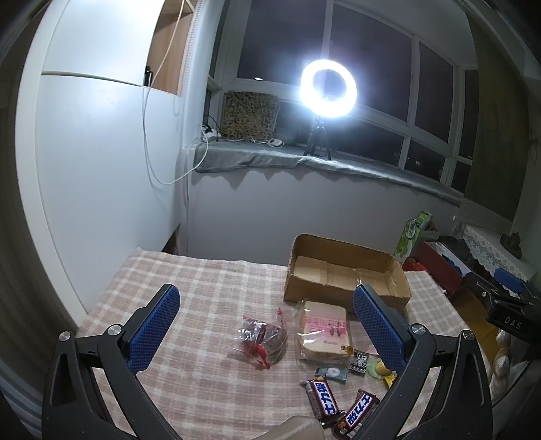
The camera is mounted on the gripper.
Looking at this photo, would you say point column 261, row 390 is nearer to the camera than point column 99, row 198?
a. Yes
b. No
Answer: a.
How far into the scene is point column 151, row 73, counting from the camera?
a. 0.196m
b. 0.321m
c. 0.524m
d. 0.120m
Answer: c.
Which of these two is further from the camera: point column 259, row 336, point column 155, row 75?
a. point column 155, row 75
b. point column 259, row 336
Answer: a.
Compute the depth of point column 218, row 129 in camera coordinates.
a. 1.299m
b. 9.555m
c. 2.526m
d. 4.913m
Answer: a.
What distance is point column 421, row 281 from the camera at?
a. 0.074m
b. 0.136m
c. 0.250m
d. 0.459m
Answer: d.
